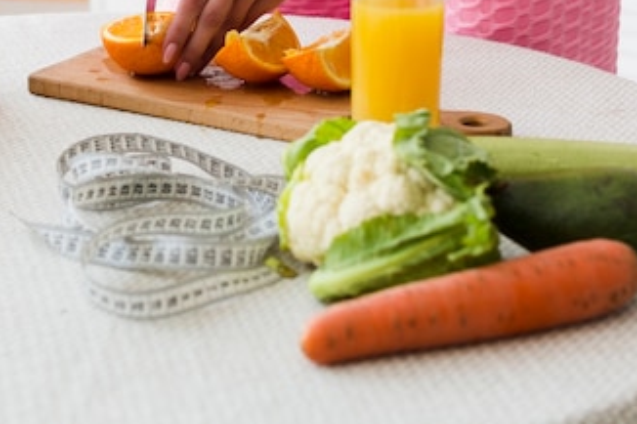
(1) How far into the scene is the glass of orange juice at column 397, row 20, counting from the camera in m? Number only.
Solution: 1.85
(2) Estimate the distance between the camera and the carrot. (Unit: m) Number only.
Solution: 1.61
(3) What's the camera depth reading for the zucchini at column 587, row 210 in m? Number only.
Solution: 1.67
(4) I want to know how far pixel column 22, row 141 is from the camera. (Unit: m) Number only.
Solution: 2.00
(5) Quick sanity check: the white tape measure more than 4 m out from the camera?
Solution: No
